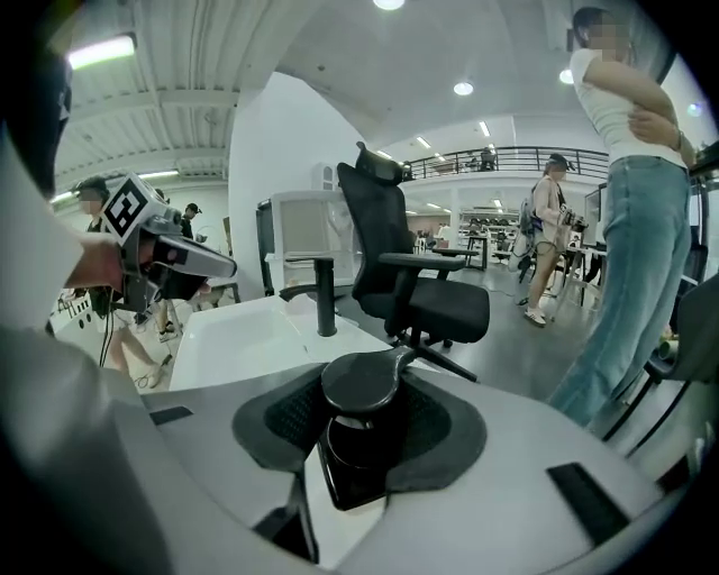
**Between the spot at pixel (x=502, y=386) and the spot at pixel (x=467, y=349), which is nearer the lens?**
Going with the spot at pixel (x=502, y=386).

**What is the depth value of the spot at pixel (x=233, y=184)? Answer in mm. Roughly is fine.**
1294 mm from the camera.

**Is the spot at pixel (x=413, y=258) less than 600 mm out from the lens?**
yes

